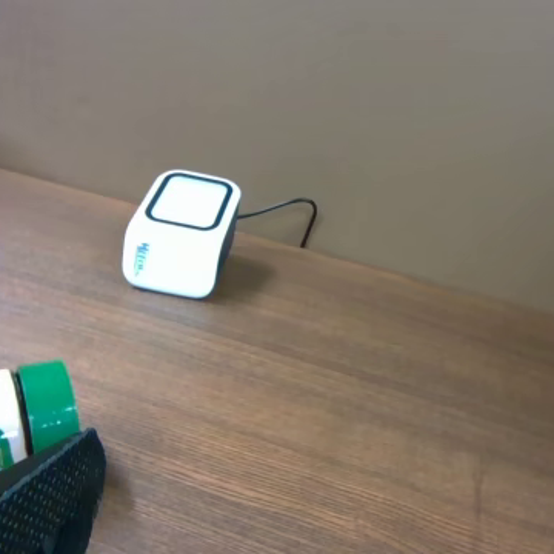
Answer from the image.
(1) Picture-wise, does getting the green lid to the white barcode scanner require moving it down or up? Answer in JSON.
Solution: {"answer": "up"}
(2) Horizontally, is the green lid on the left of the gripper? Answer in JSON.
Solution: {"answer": true}
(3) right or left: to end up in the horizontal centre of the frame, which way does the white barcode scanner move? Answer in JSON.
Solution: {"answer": "right"}
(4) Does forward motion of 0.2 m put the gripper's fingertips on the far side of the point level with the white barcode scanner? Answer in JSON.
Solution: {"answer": false}
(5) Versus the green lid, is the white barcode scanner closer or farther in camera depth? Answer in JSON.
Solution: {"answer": "farther"}
